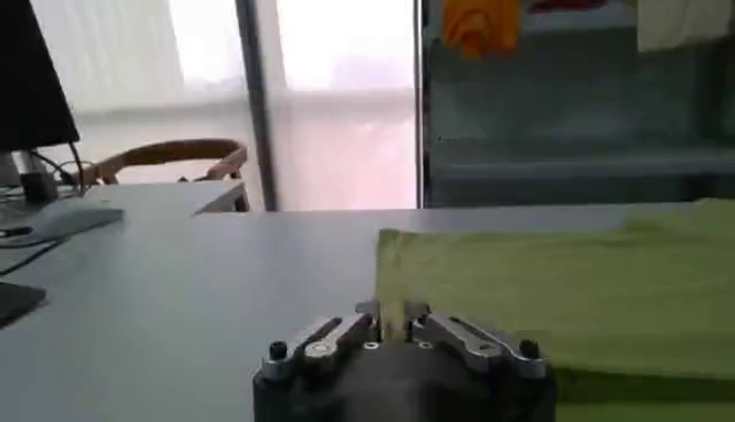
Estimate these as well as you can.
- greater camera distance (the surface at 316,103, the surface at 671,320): the surface at 316,103
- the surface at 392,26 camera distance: 1.45 m
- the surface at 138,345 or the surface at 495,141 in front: the surface at 138,345
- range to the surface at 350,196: 1.69 m
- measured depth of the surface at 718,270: 0.32 m
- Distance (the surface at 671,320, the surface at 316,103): 1.49 m
